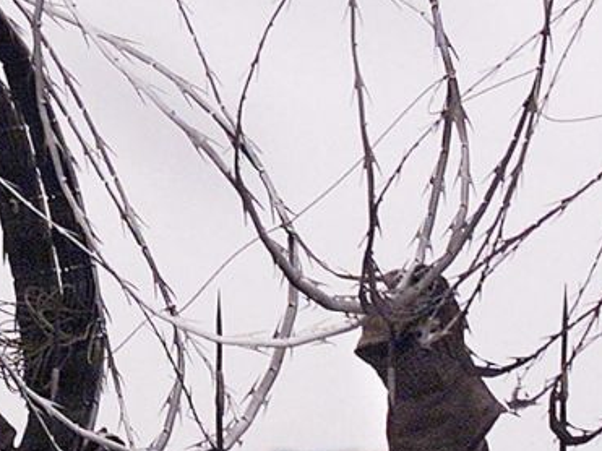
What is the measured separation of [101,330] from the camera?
26.7ft

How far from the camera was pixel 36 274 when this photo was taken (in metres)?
8.16

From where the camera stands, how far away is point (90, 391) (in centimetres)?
807

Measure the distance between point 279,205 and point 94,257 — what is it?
142 centimetres

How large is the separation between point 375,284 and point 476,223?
10.2 inches

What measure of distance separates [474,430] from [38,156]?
6.22 ft

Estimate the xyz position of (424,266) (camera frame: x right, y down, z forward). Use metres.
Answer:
(0.27, 0.09, 6.37)

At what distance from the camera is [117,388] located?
798cm

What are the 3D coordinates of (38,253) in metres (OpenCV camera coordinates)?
(-0.75, 0.08, 8.15)

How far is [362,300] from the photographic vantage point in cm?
630

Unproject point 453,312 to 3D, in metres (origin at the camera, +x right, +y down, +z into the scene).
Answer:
(0.36, 0.20, 6.72)

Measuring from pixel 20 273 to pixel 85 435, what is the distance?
177 cm

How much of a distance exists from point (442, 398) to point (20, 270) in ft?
6.14

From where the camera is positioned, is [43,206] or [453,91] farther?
[43,206]

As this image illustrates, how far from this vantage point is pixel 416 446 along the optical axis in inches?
263

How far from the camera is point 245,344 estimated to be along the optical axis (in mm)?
6044

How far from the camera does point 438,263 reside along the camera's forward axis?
6.27m

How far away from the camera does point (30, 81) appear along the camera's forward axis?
25.8ft

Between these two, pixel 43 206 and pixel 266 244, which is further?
pixel 43 206

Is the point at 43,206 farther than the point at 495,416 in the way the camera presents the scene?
Yes

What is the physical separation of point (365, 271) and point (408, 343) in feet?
1.90
